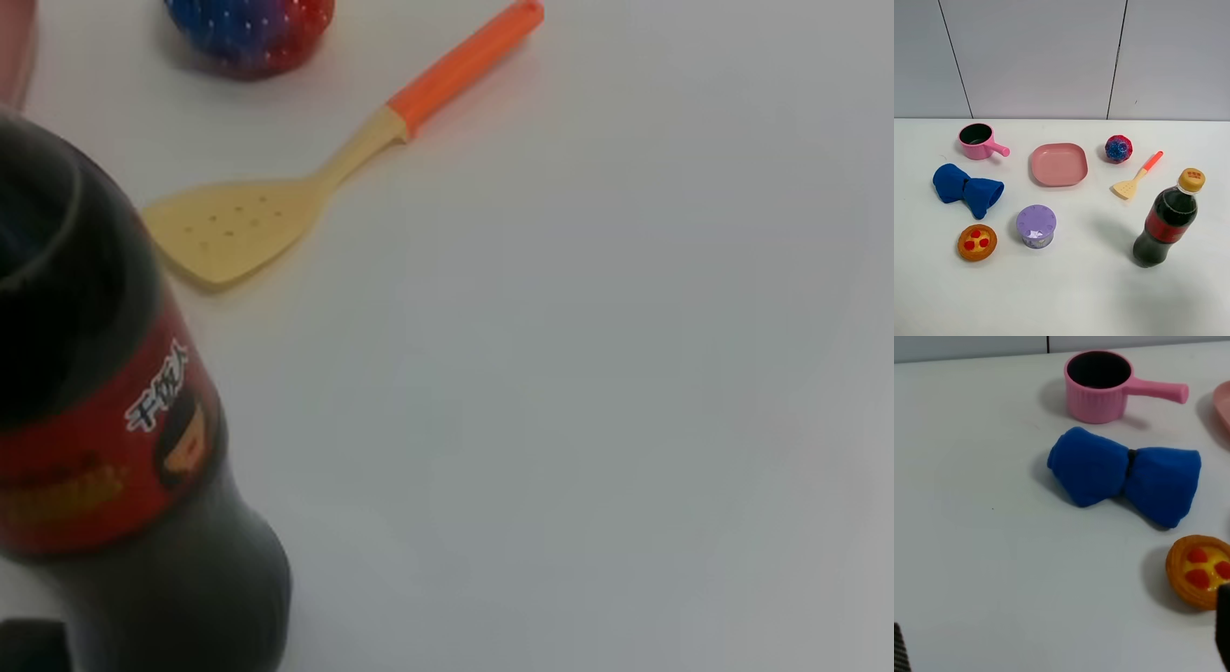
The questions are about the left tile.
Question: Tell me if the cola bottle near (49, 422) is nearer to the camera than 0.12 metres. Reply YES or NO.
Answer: NO

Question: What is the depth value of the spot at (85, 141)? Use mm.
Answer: approximately 564 millimetres

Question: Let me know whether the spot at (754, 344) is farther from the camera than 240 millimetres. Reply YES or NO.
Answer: YES

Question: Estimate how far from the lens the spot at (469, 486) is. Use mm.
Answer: approximately 407 millimetres

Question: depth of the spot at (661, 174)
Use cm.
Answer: approximately 50.9 centimetres

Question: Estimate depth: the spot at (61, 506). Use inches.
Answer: approximately 10.5 inches

